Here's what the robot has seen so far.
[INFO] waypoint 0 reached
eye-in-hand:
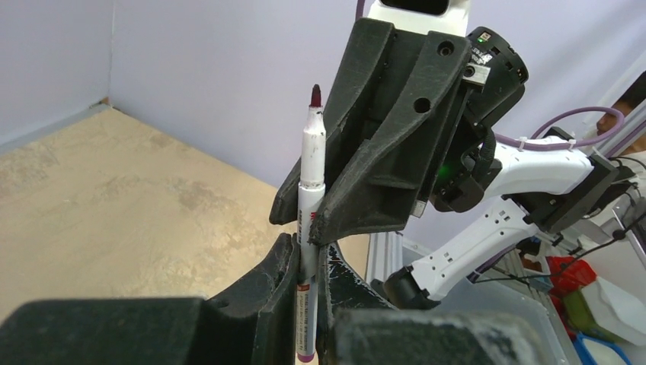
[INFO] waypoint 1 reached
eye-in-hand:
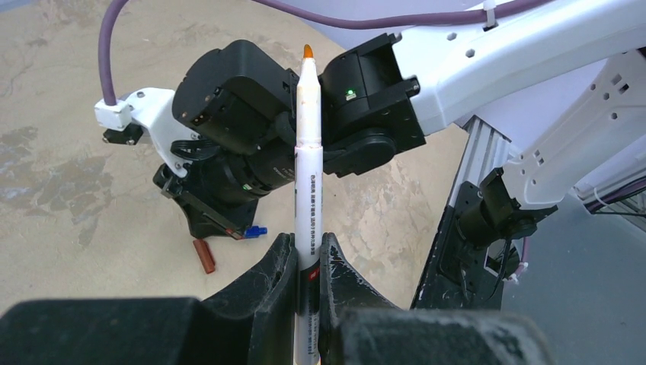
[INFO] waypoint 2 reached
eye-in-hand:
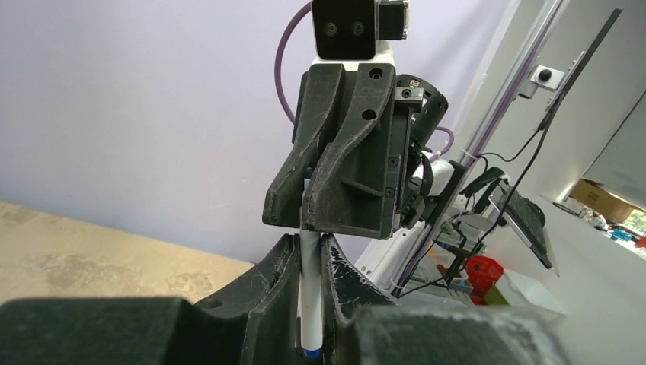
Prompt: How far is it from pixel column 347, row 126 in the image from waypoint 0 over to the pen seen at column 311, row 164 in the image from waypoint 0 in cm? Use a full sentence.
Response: Between pixel column 347, row 126 in the image from waypoint 0 and the pen seen at column 311, row 164 in the image from waypoint 0, the distance is 4.7 centimetres.

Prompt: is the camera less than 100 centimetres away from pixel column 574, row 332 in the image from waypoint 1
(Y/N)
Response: Y

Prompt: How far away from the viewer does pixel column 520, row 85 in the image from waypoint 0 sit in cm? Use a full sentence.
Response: The camera sees pixel column 520, row 85 in the image from waypoint 0 at a depth of 24.9 centimetres.

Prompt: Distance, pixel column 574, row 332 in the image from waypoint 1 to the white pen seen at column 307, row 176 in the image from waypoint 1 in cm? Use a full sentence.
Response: Between pixel column 574, row 332 in the image from waypoint 1 and the white pen seen at column 307, row 176 in the image from waypoint 1, the distance is 61.0 centimetres.

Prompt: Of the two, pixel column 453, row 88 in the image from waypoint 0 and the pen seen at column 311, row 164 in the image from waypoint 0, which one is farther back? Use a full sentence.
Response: Of the two, pixel column 453, row 88 in the image from waypoint 0 and the pen seen at column 311, row 164 in the image from waypoint 0, the farther is pixel column 453, row 88 in the image from waypoint 0.

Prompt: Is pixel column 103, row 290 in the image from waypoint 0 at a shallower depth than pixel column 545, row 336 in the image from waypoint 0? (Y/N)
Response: Y

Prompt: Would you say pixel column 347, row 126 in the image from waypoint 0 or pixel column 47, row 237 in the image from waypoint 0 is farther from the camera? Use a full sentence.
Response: Measured from the camera, the farther of pixel column 347, row 126 in the image from waypoint 0 and pixel column 47, row 237 in the image from waypoint 0 is pixel column 47, row 237 in the image from waypoint 0.

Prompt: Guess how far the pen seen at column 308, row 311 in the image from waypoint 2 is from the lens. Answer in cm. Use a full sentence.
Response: The estimated depth of the pen seen at column 308, row 311 in the image from waypoint 2 from the camera is 13.9 centimetres.

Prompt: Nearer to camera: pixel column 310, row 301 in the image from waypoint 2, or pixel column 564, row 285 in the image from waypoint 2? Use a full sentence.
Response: From the camera's viewpoint, the closer of pixel column 310, row 301 in the image from waypoint 2 and pixel column 564, row 285 in the image from waypoint 2 is pixel column 310, row 301 in the image from waypoint 2.

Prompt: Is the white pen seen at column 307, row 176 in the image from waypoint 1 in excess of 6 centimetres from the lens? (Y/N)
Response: Y

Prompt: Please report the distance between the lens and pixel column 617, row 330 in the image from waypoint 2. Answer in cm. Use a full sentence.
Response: Pixel column 617, row 330 in the image from waypoint 2 lies at roughly 217.1 centimetres from the camera.

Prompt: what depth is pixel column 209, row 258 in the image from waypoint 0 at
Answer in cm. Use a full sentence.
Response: The scene depth at pixel column 209, row 258 in the image from waypoint 0 is 58.6 centimetres.

